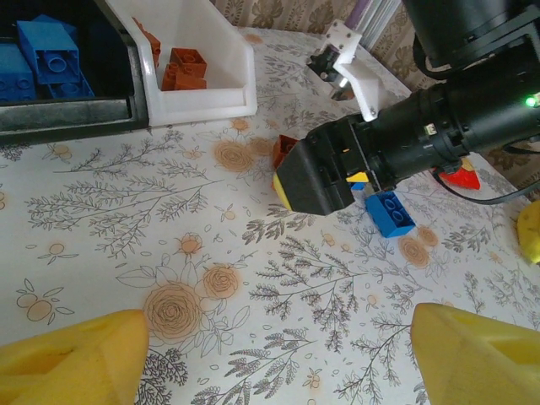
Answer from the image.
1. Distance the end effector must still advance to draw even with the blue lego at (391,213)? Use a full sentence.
Along where the gripper points, the separation between its tips and the blue lego at (391,213) is 0.247 metres.
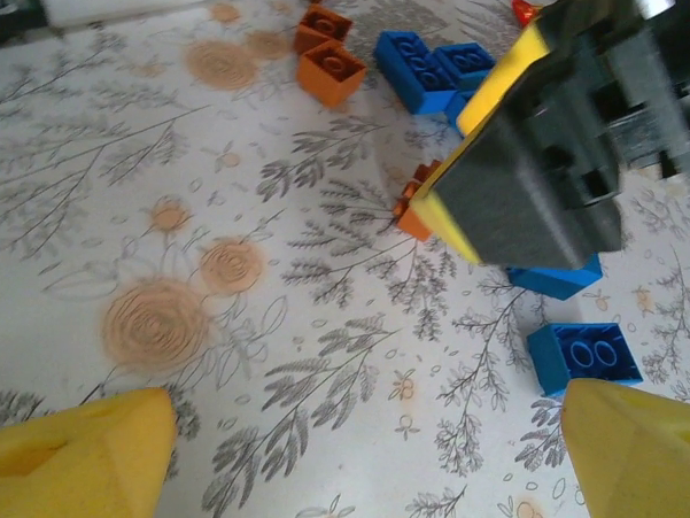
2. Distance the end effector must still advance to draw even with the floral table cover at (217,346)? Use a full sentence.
Along where the gripper points, the separation between its tips and the floral table cover at (217,346) is 0.079 metres.
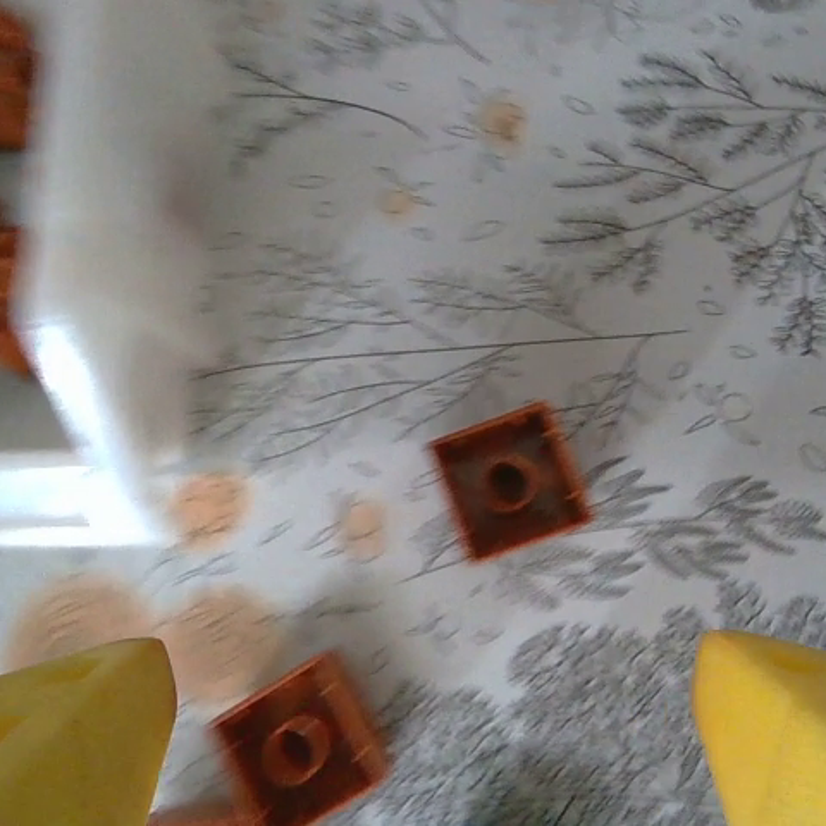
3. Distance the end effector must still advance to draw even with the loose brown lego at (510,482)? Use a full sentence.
Along where the gripper points, the separation between its tips and the loose brown lego at (510,482) is 0.072 metres.
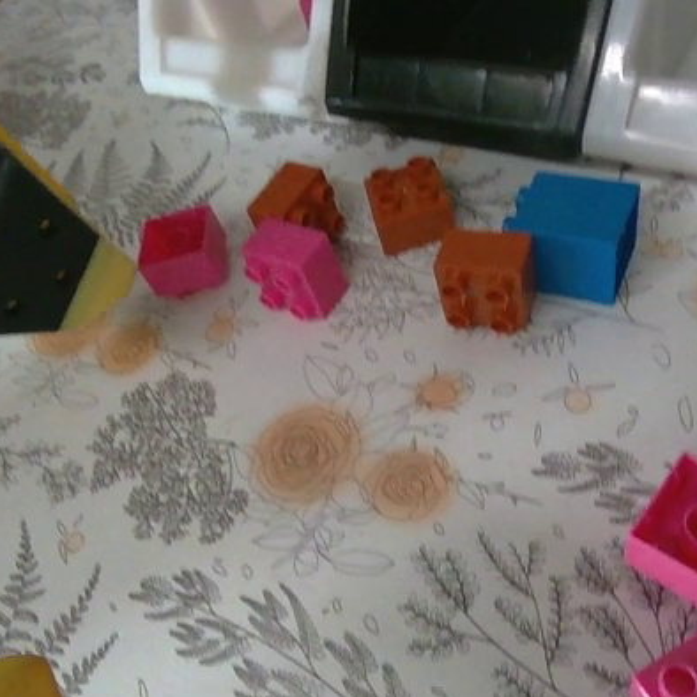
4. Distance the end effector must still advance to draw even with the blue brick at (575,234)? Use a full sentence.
Along where the gripper points, the separation between its tips and the blue brick at (575,234) is 0.172 metres.
